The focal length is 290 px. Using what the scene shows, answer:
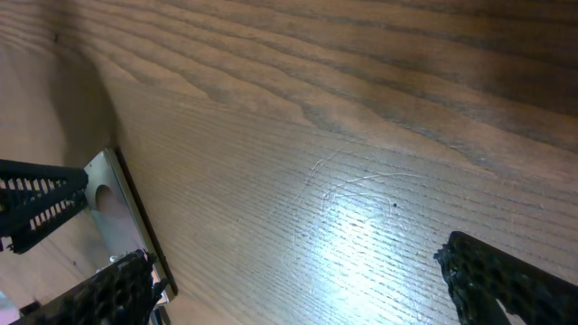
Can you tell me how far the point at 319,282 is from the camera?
0.198m

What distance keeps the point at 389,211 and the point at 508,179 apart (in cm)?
5.9

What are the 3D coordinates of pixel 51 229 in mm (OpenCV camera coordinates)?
(-248, 73, 306)

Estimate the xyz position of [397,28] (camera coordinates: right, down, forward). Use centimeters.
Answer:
(5.8, -6.8, 15.0)

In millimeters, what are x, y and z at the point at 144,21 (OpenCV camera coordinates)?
(-119, -117, 242)

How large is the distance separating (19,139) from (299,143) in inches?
16.98

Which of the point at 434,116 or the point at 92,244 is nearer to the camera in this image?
the point at 434,116

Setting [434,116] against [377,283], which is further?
[377,283]

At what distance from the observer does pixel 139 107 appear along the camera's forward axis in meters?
0.262

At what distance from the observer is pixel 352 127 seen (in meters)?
0.170

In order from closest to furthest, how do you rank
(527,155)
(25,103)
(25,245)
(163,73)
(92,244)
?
(527,155)
(163,73)
(25,245)
(92,244)
(25,103)

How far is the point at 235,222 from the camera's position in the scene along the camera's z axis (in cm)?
22.7

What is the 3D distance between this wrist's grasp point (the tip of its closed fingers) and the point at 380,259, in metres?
0.100

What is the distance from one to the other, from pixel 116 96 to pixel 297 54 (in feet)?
0.634

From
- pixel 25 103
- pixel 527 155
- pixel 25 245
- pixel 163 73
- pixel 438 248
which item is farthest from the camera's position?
pixel 25 103

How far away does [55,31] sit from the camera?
0.312m

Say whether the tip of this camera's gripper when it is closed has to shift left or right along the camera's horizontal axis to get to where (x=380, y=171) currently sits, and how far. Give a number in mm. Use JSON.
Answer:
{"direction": "right", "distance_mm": 54}

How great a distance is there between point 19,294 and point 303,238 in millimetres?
583

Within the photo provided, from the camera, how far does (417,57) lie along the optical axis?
0.485 feet

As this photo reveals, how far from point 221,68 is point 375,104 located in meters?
0.113

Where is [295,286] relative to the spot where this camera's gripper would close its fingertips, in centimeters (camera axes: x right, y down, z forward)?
(0.7, 5.5, 11.3)

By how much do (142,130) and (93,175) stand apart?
0.292 feet

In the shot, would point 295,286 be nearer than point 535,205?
No

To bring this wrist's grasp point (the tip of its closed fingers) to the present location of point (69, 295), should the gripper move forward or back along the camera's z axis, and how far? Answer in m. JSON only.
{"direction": "back", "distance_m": 0.028}

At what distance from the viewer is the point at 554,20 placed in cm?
12.1

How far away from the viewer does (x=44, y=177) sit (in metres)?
0.248

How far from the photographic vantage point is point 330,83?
173 millimetres
